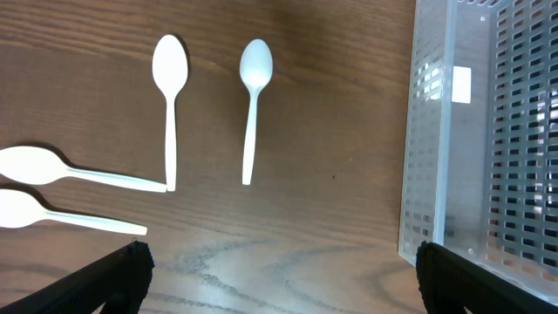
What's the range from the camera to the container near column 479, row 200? 0.342m
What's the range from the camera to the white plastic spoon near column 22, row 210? 0.289m
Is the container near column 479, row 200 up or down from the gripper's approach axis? Down
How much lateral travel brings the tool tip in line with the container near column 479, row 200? 0.242m right
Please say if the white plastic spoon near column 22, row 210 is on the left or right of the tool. Left
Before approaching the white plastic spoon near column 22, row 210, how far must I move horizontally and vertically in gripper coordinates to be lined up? 0.267m left, 0.104m down
